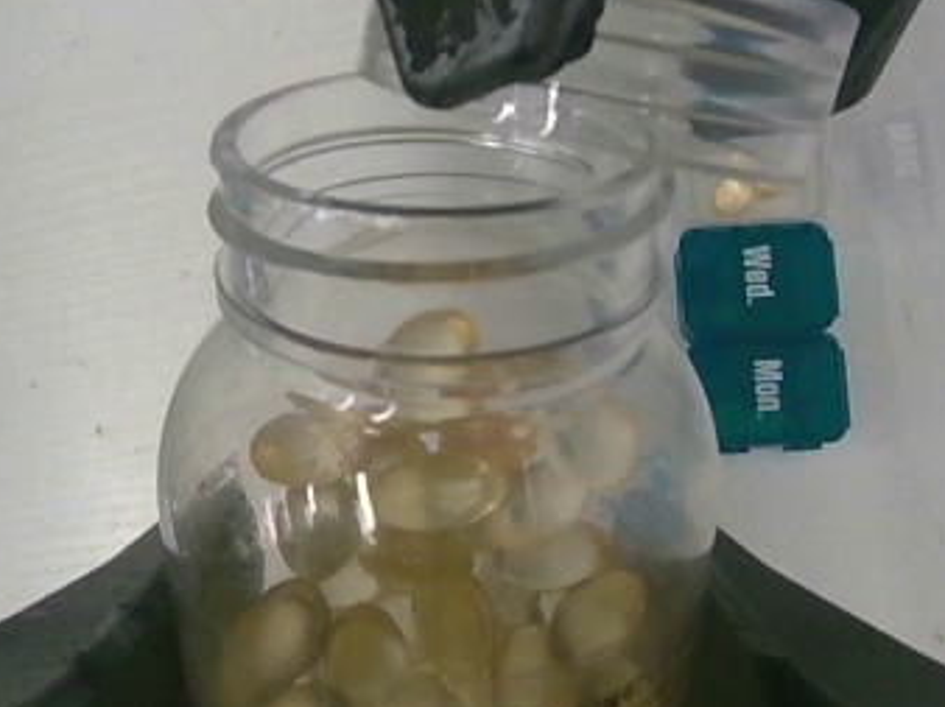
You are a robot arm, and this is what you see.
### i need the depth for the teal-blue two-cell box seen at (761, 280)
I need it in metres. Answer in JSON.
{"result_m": 0.278}

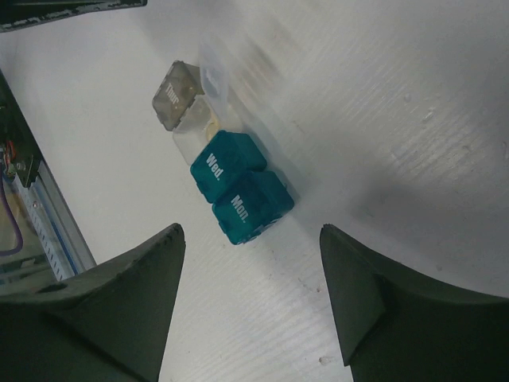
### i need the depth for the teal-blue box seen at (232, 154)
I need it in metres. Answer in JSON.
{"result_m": 0.169}

